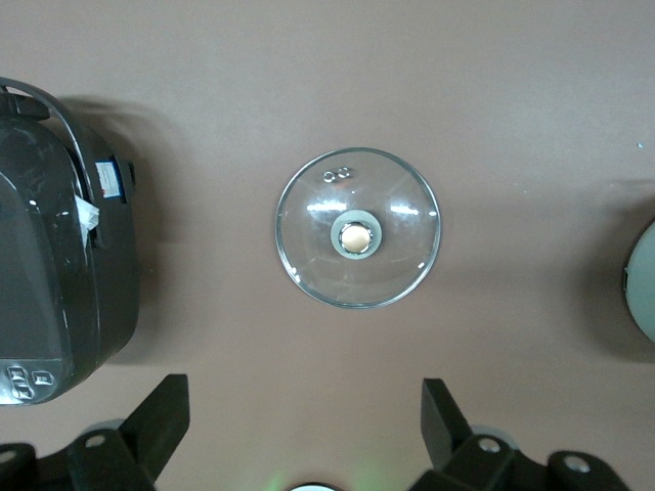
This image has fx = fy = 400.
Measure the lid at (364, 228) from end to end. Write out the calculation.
Physical size ≈ 24.1 cm
Edge pixels: (276, 228), (440, 228)
Size in pixels = 440 - 276 = 164 px
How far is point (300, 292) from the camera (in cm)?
61.3
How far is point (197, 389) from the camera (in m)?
0.66
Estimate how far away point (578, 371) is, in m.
0.61
